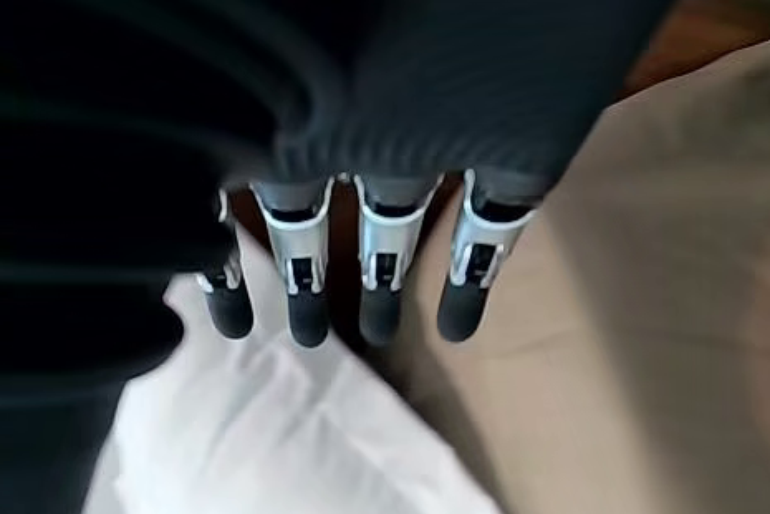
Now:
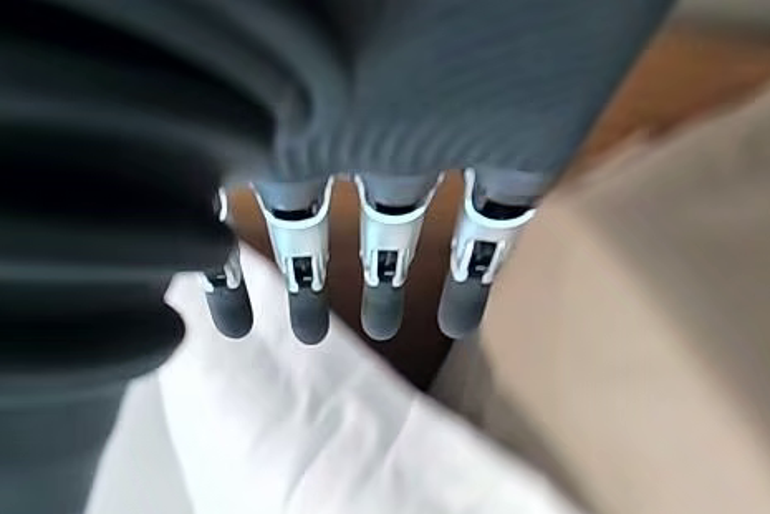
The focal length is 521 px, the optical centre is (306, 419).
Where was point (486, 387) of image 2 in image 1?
[420, 349]
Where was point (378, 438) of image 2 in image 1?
[307, 395]
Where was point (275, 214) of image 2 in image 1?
on the gripper
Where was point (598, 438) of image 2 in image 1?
[509, 409]
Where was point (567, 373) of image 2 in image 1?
[490, 343]
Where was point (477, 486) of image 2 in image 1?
[396, 448]
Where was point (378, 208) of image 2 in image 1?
on the gripper
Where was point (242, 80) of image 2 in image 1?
on the gripper
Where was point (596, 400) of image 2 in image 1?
[512, 372]
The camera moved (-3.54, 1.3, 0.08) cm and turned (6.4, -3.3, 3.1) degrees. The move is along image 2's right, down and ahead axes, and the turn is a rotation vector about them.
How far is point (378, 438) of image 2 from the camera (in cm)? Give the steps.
Match in image 1: (307, 395)
Lens distortion: small
Without the rotation = (307, 395) rotated by (-6.4, 3.3, -3.1) degrees = (337, 452)
Disparity in x = 337 - 378 = -41 px
Pixels from centre = 337 - 306 = 31 px
Depth = (focal length * move right - pixels from centre * move ahead) / disparity = (521 * (-3.54) - 31 * 0.08) / (-41) = (-1844.34 - 2.48) / (-41) = -1846.82 / (-41) = 45.0 cm
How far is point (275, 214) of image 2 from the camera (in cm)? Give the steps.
Match in image 1: it moves with the camera, so can't triangulate
Depth ~ 12.8 cm
